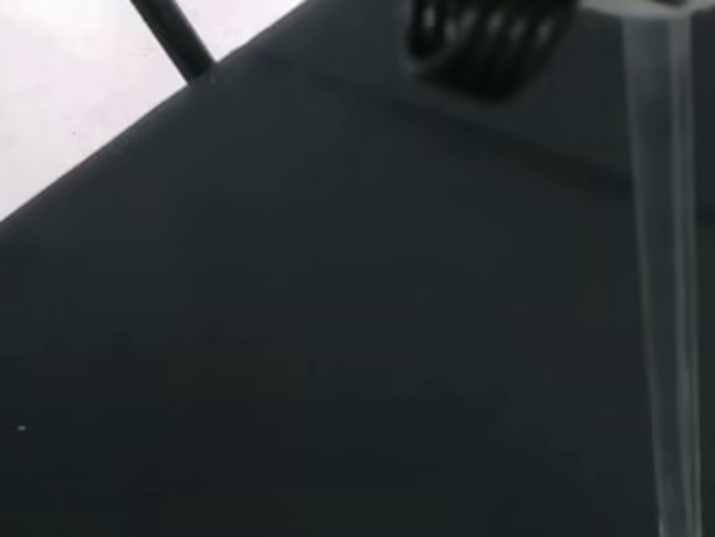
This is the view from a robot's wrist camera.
How much extra depth does the spot at pixel (x=209, y=96) have over the spot at pixel (x=359, y=351)?
a. 3.1 cm
b. 13.7 cm
c. 6.5 cm

b

What depth would a depth sensor at the camera report for the spot at pixel (x=527, y=472)?
a. 94.1 cm
b. 46.9 cm
c. 23.4 cm
d. 11.6 cm

b

What distance separates the spot at pixel (x=90, y=44) from the camera?
a. 191.1 cm
b. 106.1 cm

a

